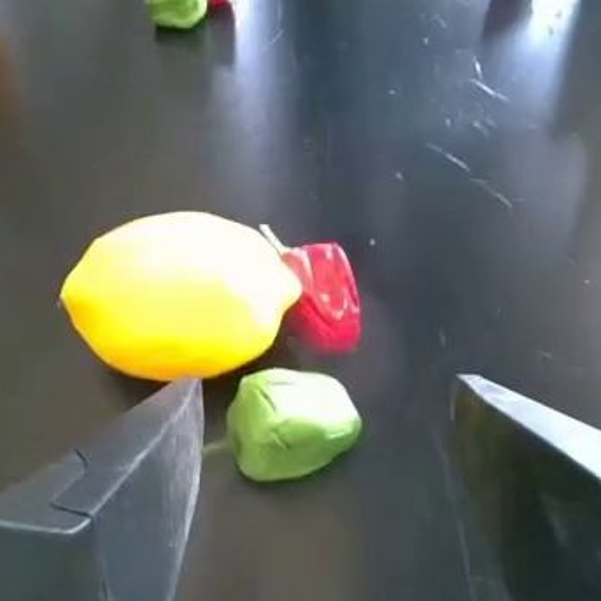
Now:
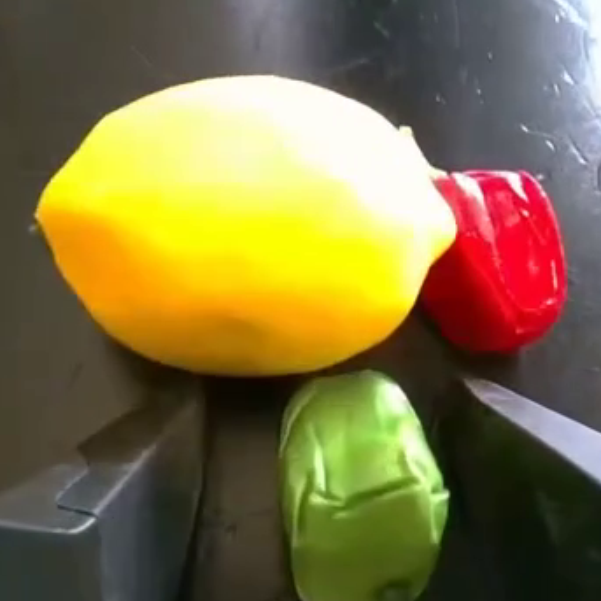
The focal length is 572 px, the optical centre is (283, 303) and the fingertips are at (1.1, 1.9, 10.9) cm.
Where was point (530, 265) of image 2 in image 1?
[338, 304]
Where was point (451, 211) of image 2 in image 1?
[293, 274]
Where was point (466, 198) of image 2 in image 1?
[302, 271]
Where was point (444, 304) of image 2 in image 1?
[298, 330]
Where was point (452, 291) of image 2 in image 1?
[300, 322]
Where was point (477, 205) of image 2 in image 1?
[307, 274]
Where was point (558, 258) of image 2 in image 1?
[355, 299]
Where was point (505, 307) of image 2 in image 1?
[326, 327]
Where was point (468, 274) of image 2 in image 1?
[306, 311]
